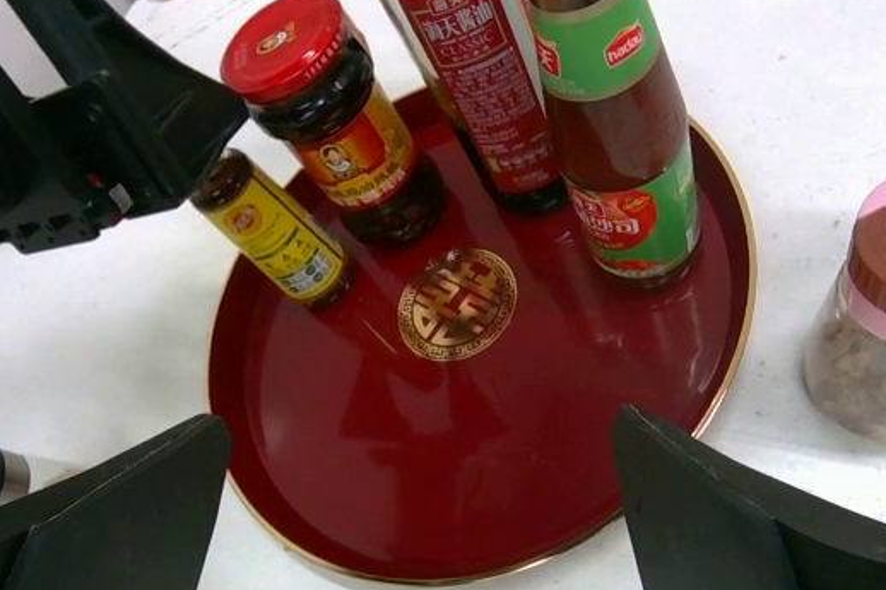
closer_to_gripper the round dark-red tray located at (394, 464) or the yellow-capped sauce bottle located at (276, 233):
the round dark-red tray
lateral correction for the red-lidded jar located at (298, 62):
left
the red-lidded jar located at (298, 62) approach depth from the jaw tips:
0.20 metres
